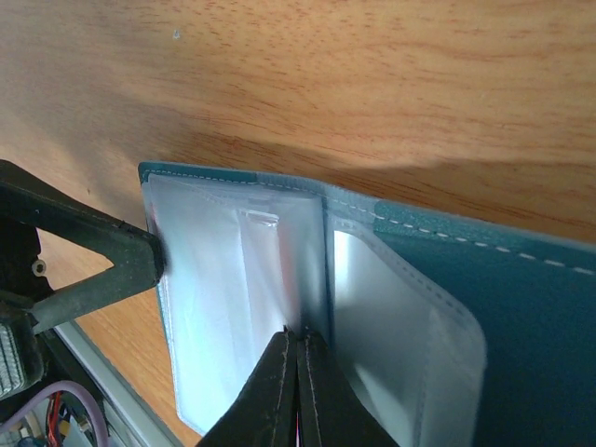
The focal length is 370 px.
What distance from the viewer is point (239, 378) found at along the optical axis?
10.6 cm

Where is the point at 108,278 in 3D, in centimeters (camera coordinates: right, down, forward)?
(-6.0, 1.9, 11.7)

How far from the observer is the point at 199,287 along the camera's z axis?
10.7 cm

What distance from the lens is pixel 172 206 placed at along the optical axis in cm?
10.4

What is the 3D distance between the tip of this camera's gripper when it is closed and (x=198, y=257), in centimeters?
3.7

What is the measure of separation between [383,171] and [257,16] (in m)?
0.05

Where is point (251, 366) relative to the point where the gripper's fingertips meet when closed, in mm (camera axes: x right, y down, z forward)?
(-13, 6, 6)

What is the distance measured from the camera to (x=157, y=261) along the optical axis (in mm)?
115

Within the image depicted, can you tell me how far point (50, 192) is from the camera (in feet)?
0.40

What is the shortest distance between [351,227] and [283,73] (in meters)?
0.04

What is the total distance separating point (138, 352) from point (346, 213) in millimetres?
178

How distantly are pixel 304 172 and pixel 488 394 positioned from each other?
0.195 ft

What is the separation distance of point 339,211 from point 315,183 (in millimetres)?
10

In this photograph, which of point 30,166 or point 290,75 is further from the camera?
point 30,166

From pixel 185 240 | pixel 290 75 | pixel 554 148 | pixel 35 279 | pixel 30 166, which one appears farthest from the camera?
pixel 30 166

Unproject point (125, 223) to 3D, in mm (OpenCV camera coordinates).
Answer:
(-54, 1, 116)

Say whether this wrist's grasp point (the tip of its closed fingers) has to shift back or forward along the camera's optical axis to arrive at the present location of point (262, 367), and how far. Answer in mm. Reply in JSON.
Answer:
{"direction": "back", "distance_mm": 23}

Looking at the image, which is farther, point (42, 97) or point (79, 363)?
point (79, 363)

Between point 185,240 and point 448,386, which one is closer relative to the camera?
point 448,386

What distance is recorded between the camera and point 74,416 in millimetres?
307

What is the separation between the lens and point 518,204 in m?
0.06

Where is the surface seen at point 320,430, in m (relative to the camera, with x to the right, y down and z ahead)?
(0.004, 0.031, 0.054)

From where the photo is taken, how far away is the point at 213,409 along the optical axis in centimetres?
12.3

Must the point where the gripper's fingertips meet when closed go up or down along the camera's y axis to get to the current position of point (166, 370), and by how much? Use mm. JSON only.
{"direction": "down", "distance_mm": 42}

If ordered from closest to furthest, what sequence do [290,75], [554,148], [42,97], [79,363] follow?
[554,148] → [290,75] → [42,97] → [79,363]

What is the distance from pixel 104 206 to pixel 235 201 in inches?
4.67

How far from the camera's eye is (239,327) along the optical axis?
10.0cm
